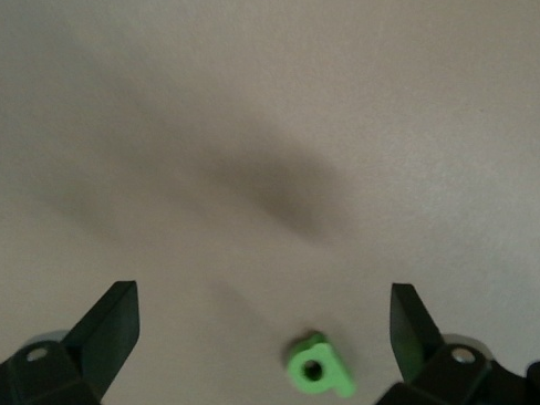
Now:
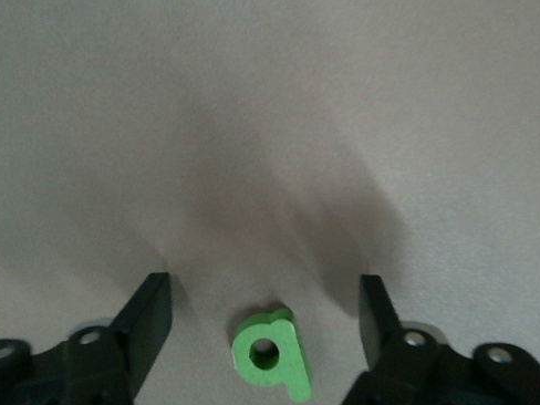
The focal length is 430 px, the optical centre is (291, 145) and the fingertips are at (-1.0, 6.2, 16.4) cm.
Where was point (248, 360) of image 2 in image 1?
[301, 377]
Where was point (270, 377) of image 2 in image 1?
[321, 385]
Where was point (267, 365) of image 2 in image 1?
[317, 377]
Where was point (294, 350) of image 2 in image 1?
[334, 361]
